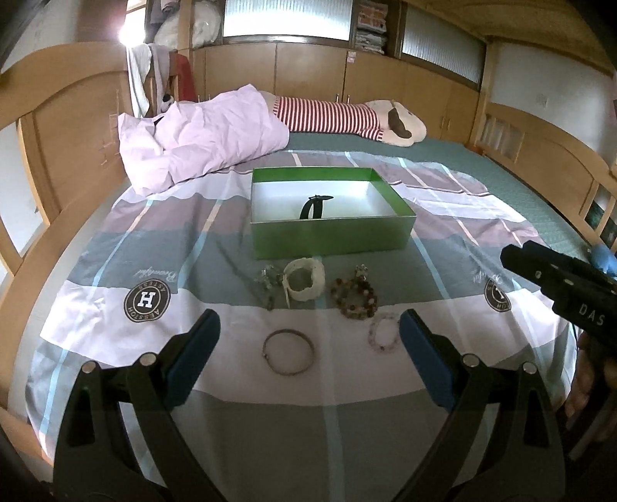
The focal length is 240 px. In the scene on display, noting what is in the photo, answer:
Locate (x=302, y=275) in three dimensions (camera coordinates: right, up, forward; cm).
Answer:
(-0.8, -4.5, 35.2)

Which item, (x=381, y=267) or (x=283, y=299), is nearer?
(x=283, y=299)

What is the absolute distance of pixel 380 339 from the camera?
0.28m

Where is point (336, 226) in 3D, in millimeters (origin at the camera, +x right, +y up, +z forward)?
(42, 28, 352)

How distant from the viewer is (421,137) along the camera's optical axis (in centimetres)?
105.3

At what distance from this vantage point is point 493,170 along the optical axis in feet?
3.32

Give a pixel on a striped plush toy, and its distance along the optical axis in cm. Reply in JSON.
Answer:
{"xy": [347, 116], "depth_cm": 99.3}

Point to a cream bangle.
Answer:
(304,278)

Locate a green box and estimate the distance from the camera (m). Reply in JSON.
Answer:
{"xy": [331, 236], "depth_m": 0.364}

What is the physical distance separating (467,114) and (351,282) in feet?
5.67

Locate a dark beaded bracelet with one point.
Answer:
(354, 297)

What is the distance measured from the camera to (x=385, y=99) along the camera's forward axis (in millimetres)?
1159

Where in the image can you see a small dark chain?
[266,283]

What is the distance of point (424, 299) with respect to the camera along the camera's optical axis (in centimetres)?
32.9

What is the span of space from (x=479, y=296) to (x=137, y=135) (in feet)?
2.85

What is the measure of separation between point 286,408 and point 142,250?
1.182ft

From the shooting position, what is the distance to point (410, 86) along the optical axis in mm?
1110

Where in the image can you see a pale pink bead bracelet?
(383, 333)

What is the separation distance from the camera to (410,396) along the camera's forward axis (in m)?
0.21

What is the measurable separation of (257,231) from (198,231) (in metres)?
0.15

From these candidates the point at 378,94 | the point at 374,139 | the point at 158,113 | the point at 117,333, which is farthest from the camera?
the point at 378,94

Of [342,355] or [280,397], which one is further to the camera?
[342,355]

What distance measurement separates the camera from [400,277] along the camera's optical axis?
361 mm
